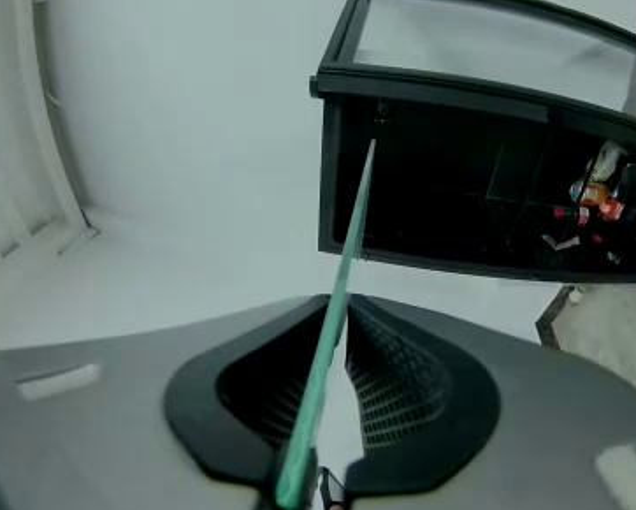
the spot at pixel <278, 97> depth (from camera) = 0.76 m.
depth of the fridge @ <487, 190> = 0.69 m.
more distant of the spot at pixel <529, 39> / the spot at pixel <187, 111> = The spot at pixel <187, 111>.
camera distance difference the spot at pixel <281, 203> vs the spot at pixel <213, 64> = 0.31 m.
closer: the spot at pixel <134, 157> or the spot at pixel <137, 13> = The spot at pixel <137, 13>.
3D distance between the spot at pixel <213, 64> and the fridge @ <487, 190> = 1.01 m.
